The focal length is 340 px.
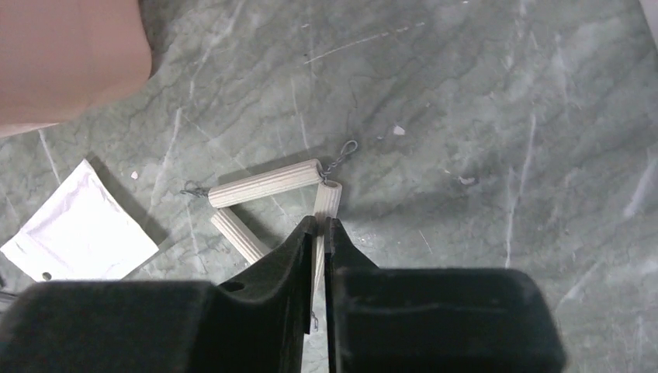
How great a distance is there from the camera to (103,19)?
0.12 m

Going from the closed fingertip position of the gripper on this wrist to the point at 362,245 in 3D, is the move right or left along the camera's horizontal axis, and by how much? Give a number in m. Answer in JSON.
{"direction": "right", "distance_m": 0.019}

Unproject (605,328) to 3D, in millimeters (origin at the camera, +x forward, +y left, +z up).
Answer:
(152, -123, -65)

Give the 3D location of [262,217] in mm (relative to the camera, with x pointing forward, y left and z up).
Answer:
(165, 35, -16)

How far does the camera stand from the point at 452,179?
142 millimetres

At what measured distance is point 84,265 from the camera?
195mm

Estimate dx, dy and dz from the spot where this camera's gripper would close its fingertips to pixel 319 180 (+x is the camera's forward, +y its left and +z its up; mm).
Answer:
(2, 1, 21)

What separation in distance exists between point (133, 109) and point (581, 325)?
0.23 meters

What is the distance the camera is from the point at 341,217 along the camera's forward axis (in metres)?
0.16

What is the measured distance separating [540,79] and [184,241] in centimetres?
18.0

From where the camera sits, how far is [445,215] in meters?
0.15

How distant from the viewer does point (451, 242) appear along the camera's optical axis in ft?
0.50

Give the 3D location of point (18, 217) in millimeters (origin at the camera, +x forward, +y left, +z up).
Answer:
(196, 187, -19)

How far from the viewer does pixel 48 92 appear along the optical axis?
0.10m

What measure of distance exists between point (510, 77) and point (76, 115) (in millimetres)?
160

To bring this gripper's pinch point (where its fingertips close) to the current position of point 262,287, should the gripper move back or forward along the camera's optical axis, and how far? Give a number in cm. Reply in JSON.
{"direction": "back", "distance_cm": 7.4}

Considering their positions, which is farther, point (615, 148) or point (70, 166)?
point (70, 166)

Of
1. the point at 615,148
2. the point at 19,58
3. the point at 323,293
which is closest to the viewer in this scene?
the point at 19,58

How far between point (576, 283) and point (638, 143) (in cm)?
6.4

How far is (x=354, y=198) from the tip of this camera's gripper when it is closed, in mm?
19

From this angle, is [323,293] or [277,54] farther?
[323,293]

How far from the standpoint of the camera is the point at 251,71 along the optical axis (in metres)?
0.14

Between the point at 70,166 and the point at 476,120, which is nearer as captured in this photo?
the point at 476,120

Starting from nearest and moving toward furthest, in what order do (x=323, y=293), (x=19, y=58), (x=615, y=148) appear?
(x=19, y=58) < (x=615, y=148) < (x=323, y=293)

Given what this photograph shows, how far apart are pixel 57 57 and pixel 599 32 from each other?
6.98 inches

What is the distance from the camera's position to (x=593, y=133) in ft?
0.41

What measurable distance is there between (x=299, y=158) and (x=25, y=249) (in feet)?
0.61
